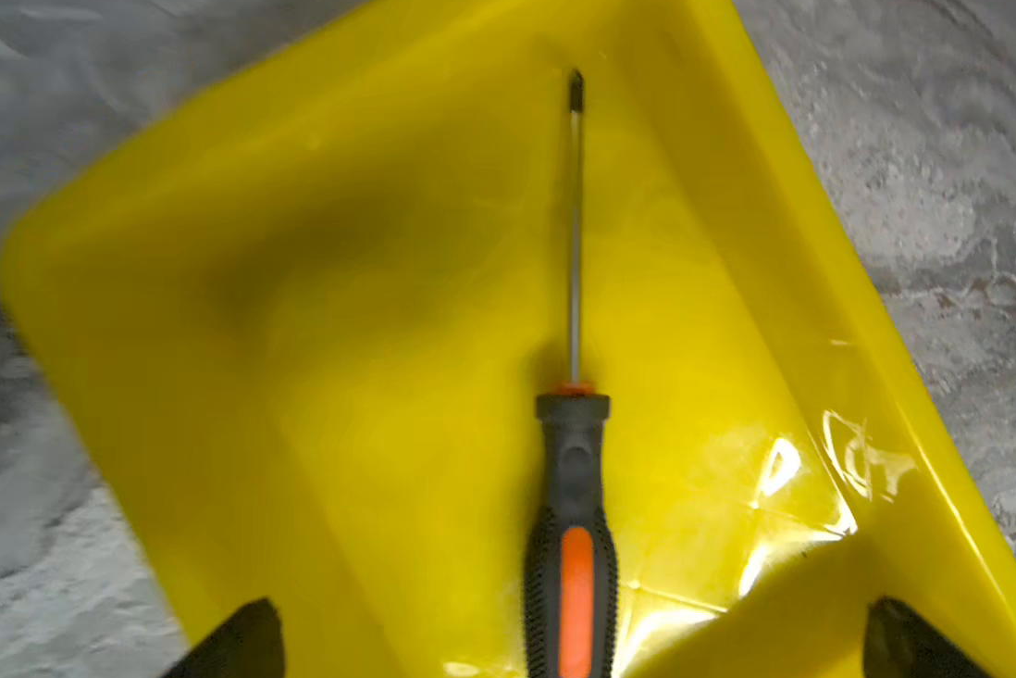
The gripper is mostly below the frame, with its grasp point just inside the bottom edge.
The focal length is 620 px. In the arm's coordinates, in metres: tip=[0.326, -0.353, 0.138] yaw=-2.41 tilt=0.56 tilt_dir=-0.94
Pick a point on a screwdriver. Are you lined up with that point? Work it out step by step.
Screwdriver: at (569, 558)
Where the gripper would land: (557, 508)
Error right in the image ≈ 0.004 m
Error up in the image ≈ -0.013 m
Image right, in the arm's axes = (cos(yaw), sin(yaw)) = (cos(-2.41), sin(-2.41)) = (-0.744, -0.668)
Image up, in the arm's axes = (-sin(yaw), cos(yaw)) = (0.668, -0.744)
Move = error right × image right + error up × image up = 0.004 × (-0.744, -0.668) + (-0.013) × (0.668, -0.744) = (-0.012, 0.007) m
Target = tip + move = (0.326, -0.353) + (-0.012, 0.007) = (0.314, -0.346) m
Length of the move = √((-0.012)² + 0.007²) = 0.014 m
Lined up (within 0.02 m)? 0.014 < 0.02, so yes
